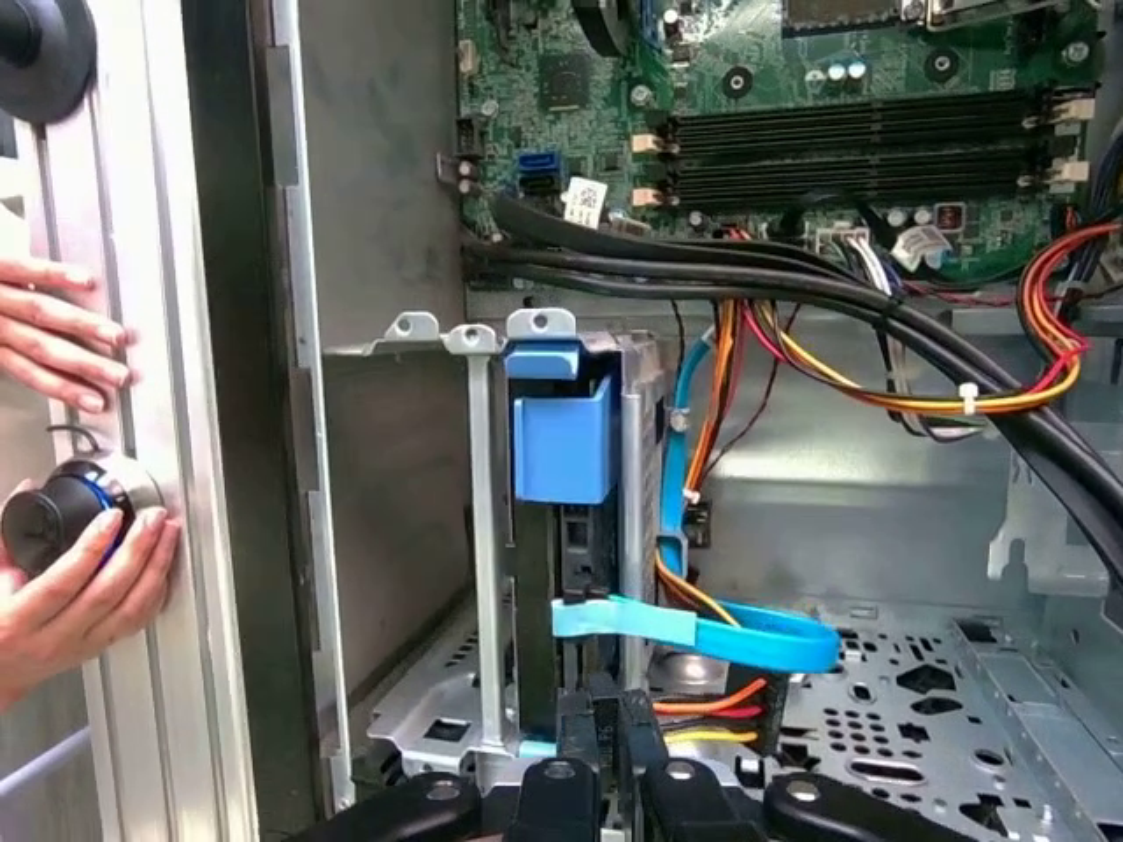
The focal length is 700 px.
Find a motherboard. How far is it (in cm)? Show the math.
Pixel: (708, 113)
Endpoints: (458, 139), (1081, 139)
Size in pixels = 1081 − 458 = 623 px
Real size ≈ 23.4 cm
Distance from the camera = focal length × real size ÷ size in pixels = 700 × 23.4 ÷ 623 = 26.3 cm
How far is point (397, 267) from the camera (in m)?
0.26
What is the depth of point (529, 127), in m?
0.30
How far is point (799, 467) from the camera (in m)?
0.31
